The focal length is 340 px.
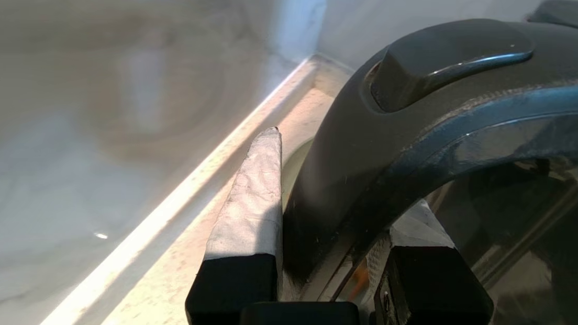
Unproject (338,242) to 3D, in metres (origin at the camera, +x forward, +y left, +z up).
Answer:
(0.085, -0.013, -0.020)

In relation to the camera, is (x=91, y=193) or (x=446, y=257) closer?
(x=446, y=257)

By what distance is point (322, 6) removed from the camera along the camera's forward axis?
397 millimetres

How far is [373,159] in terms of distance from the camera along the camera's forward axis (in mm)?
76

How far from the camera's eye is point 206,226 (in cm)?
33.7

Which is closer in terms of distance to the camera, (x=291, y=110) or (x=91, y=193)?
(x=91, y=193)

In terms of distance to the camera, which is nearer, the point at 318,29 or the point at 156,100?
the point at 156,100

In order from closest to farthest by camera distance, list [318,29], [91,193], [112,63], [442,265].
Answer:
[442,265] < [112,63] < [91,193] < [318,29]

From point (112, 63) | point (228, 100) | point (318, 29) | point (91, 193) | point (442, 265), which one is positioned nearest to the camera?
point (442, 265)

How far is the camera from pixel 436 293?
0.238 feet

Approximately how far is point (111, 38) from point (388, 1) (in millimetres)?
298

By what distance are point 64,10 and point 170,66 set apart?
0.083 metres

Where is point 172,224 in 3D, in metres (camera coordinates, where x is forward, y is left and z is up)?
(0.304, 0.104, -0.056)

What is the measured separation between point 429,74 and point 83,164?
0.194 meters

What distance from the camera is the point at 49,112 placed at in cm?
15.7

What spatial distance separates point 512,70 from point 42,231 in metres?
0.234

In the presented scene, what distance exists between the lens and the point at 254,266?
0.259ft

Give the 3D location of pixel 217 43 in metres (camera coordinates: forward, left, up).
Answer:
(0.255, 0.054, 0.090)

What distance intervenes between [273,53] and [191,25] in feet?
0.488

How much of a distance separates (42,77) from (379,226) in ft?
0.498

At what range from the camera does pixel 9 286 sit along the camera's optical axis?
193mm

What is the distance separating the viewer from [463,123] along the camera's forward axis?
2.70 inches

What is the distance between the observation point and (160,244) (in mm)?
302
